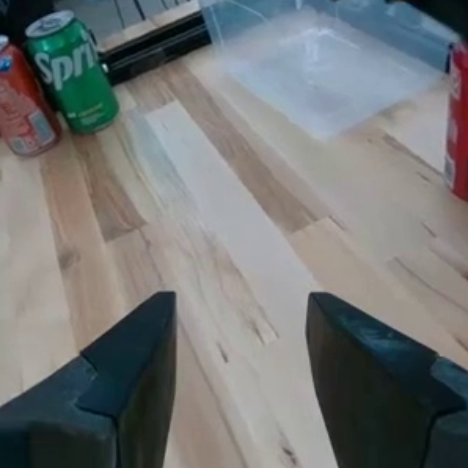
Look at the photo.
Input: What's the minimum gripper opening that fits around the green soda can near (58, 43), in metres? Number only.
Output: 0.063
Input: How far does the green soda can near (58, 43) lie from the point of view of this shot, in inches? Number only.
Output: 20.7
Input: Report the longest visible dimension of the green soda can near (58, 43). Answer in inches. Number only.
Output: 5.1
